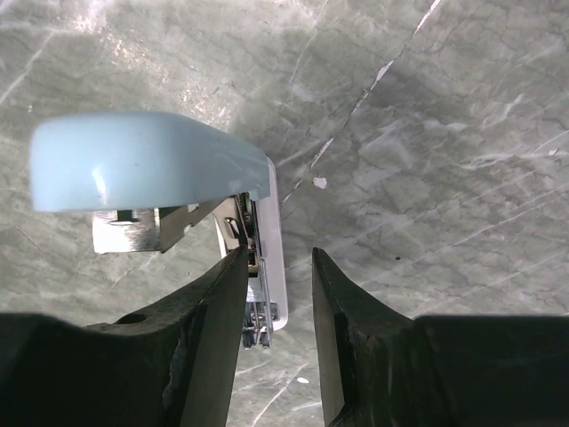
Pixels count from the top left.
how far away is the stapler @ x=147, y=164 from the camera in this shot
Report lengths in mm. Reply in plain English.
The stapler @ x=147, y=164 lies at roughly 55 mm from the camera.
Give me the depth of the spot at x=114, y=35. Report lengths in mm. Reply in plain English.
Looking through the camera, the spot at x=114, y=35 is about 148 mm away.
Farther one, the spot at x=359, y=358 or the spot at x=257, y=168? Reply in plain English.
Checking the spot at x=359, y=358 against the spot at x=257, y=168, the farther from the camera turns out to be the spot at x=257, y=168.
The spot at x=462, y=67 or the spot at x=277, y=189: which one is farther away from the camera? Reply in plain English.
Depth comparison of the spot at x=462, y=67 and the spot at x=277, y=189: the farther is the spot at x=277, y=189.
